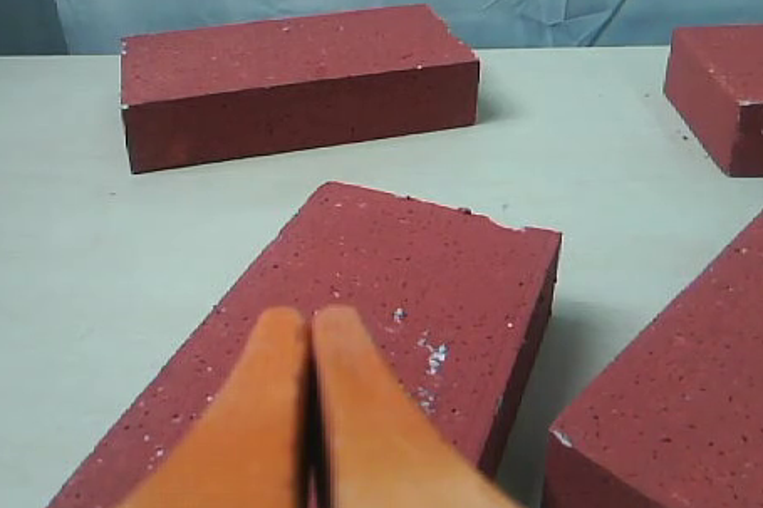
- The red brick at 438,282, left of the hand or right of it?
= right
- What advance is still needed to bring the fingertips level with the red brick at 438,282, in mm? Leave out the unit.
= 211
